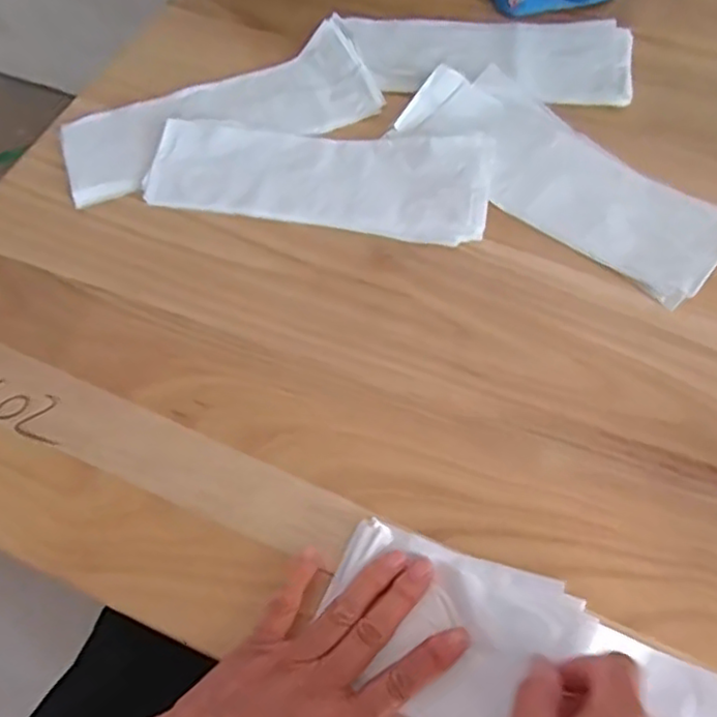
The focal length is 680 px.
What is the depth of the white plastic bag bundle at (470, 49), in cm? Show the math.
Edges: (362, 60), (630, 63)
Actual span ≈ 22.2 cm
Apparent span = √((630 − 362)² + (63 − 60)²) = 268 px
Depth = focal length × actual span ÷ apparent span = 680 × 22.2 ÷ 268 = 56.3 cm
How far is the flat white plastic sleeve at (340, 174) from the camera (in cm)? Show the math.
Edges: (148, 172), (488, 193)
Actual span ≈ 25.7 cm
Apparent span = √((488 − 148)² + (193 − 172)²) = 341 px
Depth = focal length × actual span ÷ apparent span = 680 × 25.7 ÷ 341 = 51.2 cm
